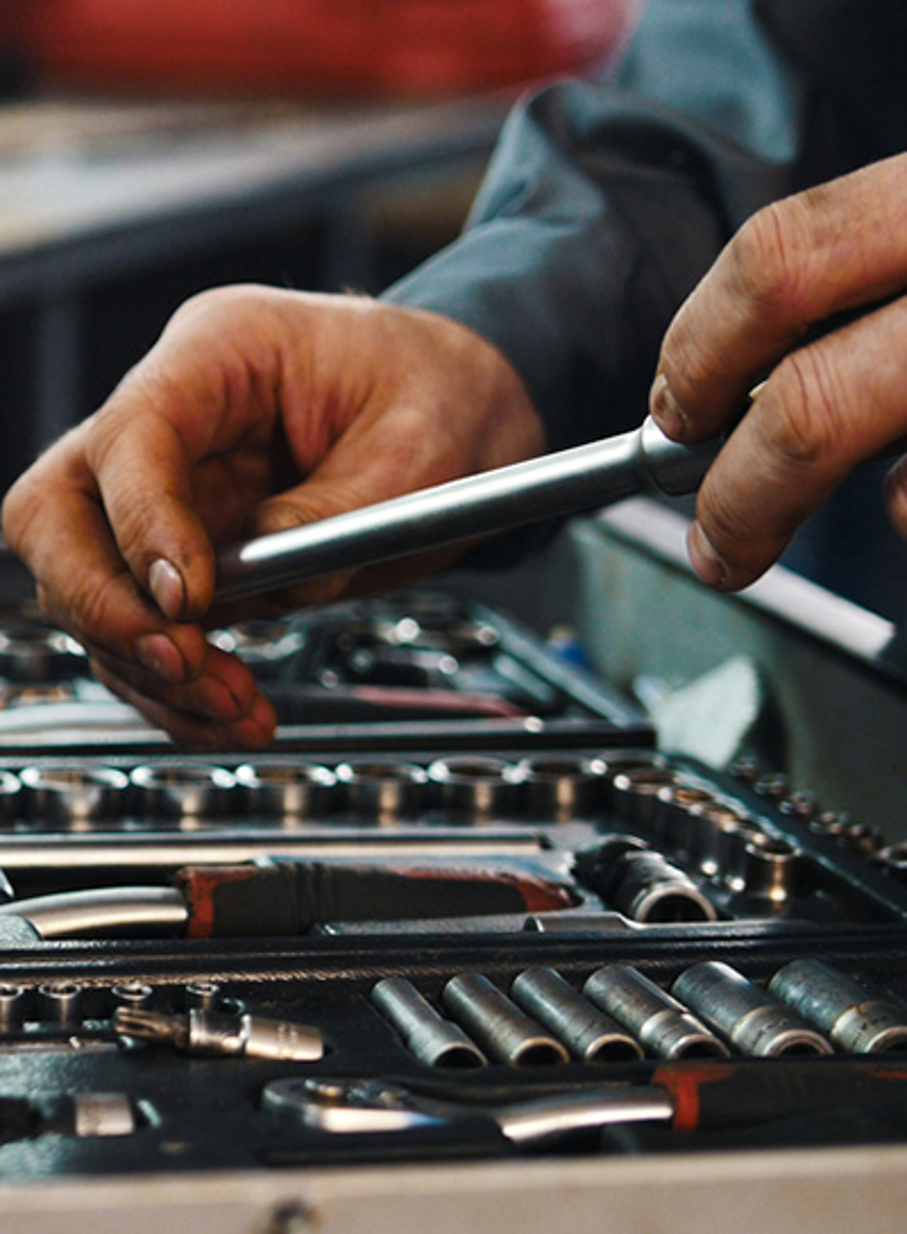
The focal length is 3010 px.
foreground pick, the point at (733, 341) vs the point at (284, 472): point at (733, 341)
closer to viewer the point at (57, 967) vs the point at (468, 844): point at (57, 967)
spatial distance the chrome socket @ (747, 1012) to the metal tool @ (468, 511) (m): 0.152
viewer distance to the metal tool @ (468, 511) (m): 0.756
